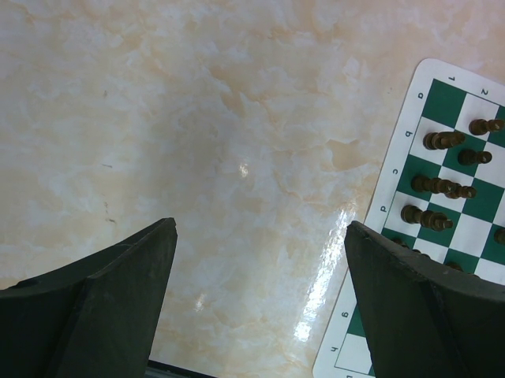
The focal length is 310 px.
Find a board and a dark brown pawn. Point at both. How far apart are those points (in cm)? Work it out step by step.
Board: at (447, 96), depth ~ 29.0 cm
Dark brown pawn: at (446, 139), depth ~ 26.6 cm
Gap across the image ~ 4.8 cm
Depth gap = 29.0 - 26.6 = 2.4 cm
Total distance = sqrt(gap across the image**2 + depth gap**2) = sqrt(4.8**2 + 2.4**2) = 5.4 cm
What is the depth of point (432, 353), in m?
0.074
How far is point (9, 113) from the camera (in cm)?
25.2
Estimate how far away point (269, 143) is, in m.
0.277
